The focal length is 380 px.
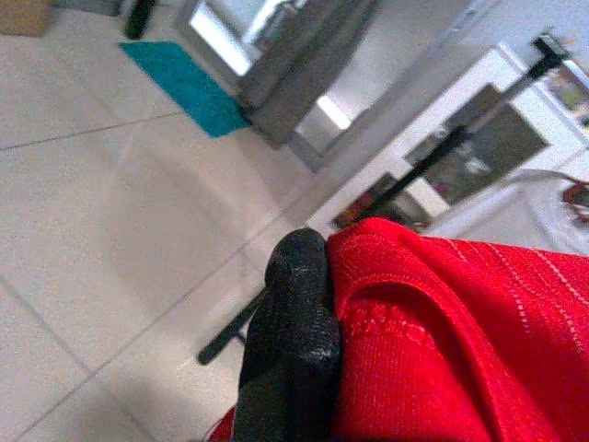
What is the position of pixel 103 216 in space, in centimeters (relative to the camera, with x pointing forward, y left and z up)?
(94.3, 49.1, 1.3)

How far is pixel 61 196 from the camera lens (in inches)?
35.78

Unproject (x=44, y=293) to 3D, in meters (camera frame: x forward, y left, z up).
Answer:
(0.772, 0.526, -0.149)

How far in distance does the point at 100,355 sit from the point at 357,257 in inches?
33.68

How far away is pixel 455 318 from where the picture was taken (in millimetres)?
60

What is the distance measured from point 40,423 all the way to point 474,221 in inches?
35.05

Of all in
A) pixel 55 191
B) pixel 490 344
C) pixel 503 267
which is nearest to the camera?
pixel 490 344

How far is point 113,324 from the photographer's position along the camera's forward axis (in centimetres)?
81.7

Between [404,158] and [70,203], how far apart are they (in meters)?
0.929

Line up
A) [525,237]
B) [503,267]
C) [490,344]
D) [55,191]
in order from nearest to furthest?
[490,344] < [503,267] < [525,237] < [55,191]

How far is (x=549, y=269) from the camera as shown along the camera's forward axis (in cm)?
9.6

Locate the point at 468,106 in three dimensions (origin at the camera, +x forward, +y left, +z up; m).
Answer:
(1.031, -0.479, 0.322)

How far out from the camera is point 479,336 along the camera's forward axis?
0.062 m

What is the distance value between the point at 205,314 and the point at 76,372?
0.313 metres

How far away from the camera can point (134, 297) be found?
87.9 centimetres

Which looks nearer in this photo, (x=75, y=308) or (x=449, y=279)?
(x=449, y=279)

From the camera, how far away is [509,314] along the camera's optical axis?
0.068 m

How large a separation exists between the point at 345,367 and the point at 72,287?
0.910 meters

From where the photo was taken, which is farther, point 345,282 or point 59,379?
point 59,379

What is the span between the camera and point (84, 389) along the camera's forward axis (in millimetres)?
714

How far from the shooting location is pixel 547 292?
0.084 m

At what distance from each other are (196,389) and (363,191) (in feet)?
2.498

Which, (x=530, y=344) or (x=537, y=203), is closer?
(x=530, y=344)
